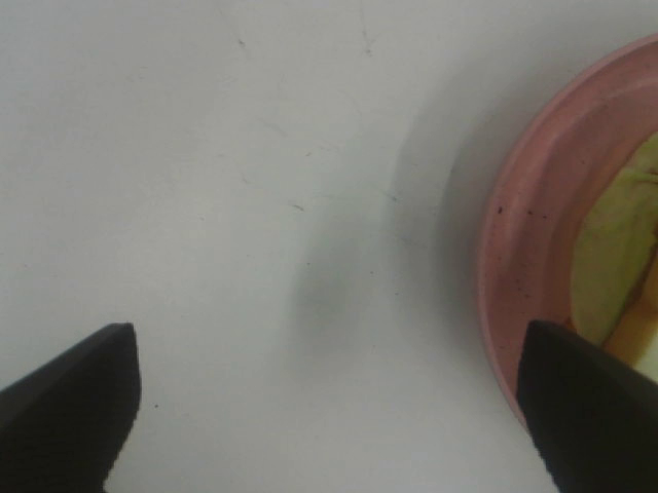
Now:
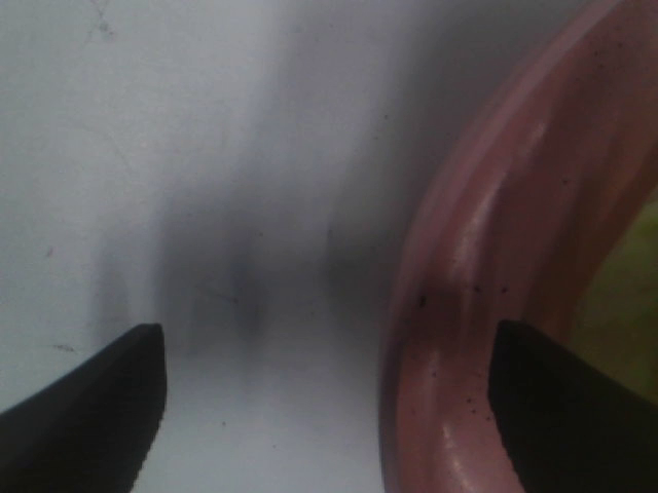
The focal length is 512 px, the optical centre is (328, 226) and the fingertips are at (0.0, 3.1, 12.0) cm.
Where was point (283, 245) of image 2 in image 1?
[426, 171]
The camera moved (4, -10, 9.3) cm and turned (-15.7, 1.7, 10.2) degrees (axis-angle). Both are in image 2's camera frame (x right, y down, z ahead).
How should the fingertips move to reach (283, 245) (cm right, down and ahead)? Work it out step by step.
Same point in image 1: (426, 171)
Lens distortion: small
Corrected for the turn = (426, 171) rotated by (15.7, -1.7, -10.2) degrees = (392, 5)
Disparity in y = 5 - 245 = -240 px
Pixels from centre = 5 - 226 = -221 px
Depth = (focal length * move down - pixels from centre * move ahead) / disparity = (512 * (-10) - (-221) * 9.3) / (-240) = (-5120 - (-2055.3)) / (-240) = -3064.7 / (-240) = 12.8 cm
Right of the camera = (x - centre x) * depth / focal length = (283 - 328) * 12.8 / 512 = -1.1 cm
Down from the camera = (y - centre y) * depth / focal length = (245 - 226) * 12.8 / 512 = 0.5 cm
From the fingertips = (right, down, depth) - fingertips = (-1.1, 0.5, 12.8) - (0.0, 3.1, 12.0) = (-1.1, -2.6, 0.8) cm
Between the fingers? no
